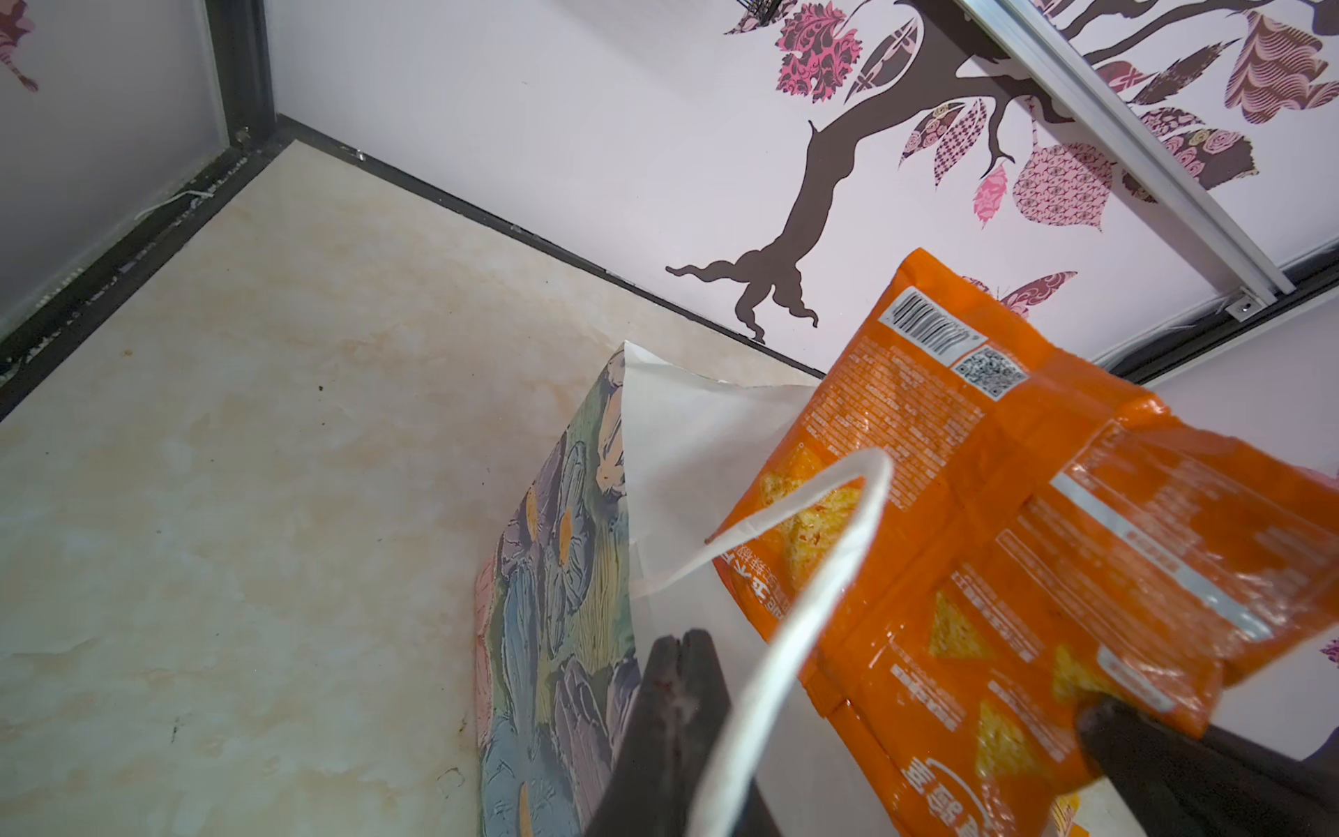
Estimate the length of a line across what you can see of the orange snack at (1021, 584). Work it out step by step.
Physical size ≈ 14.5 cm
Endpoints: (878, 792), (1152, 395)
Size in the image = √((1152 - 878)² + (792 - 395)²) = 482 px
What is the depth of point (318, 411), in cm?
35.1
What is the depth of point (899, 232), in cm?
61.6
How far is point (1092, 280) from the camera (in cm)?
67.1
